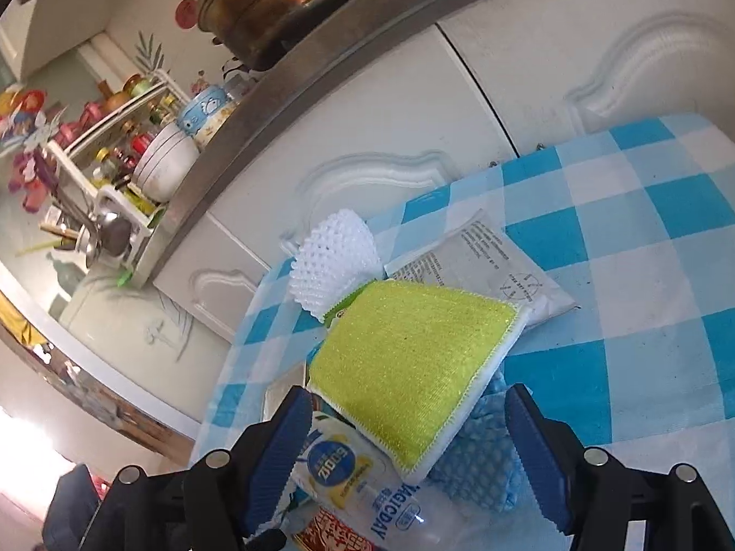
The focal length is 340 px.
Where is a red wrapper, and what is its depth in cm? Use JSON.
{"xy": [334, 547], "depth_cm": 14.4}
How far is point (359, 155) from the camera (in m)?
0.333
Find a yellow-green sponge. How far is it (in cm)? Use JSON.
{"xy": [410, 355], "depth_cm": 15.2}
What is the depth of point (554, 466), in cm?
7.1
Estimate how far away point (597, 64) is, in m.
0.203
